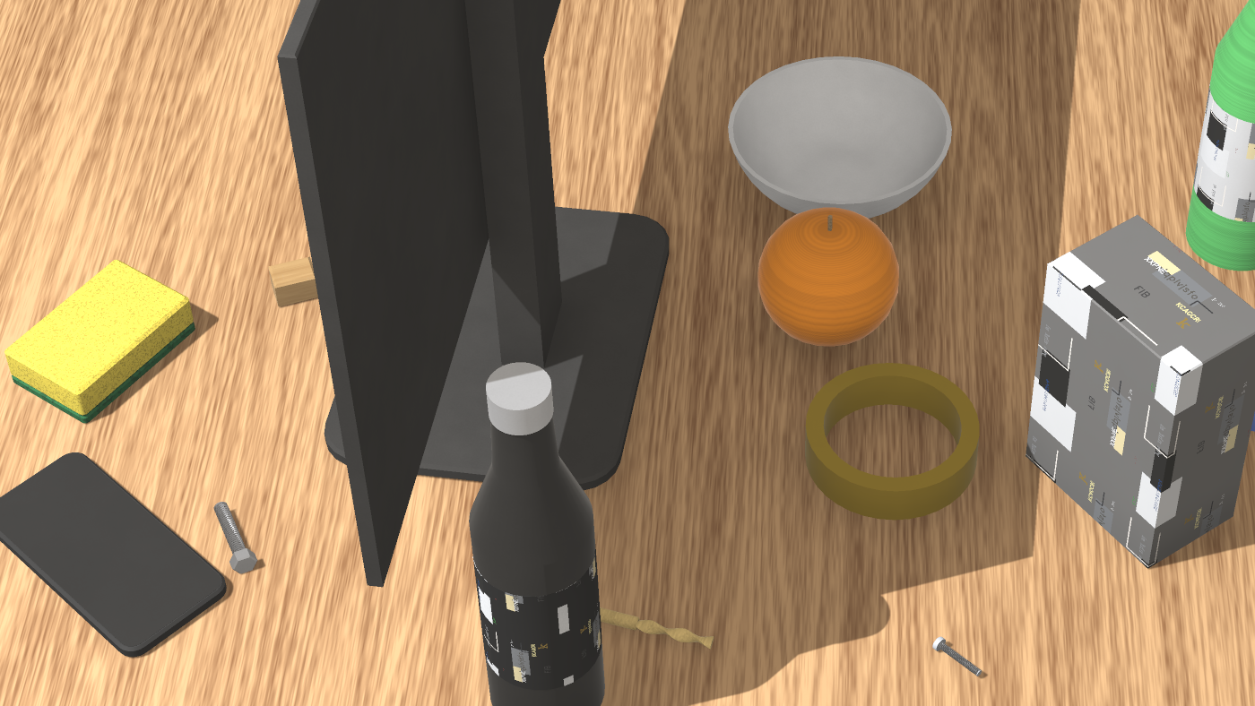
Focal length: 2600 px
### So is the bowl at column 839, row 134 further from the camera than 0.7 m, would you say?
yes

### Depth to the bolt at column 955, row 655, please.
It's 1.35 m away.

### please estimate depth for the bottle at column 534, row 555
Maybe 1.23 m.

### Quick sanity check: point column 229, row 481 more than 0.77 m out from the camera?
yes

### How much distance separates the camera from the monitor at column 412, row 233?
Estimated at 1.25 m.

### Compare the depth of point column 818, row 186 and point column 194, row 606. Which is farther?
It's point column 818, row 186.

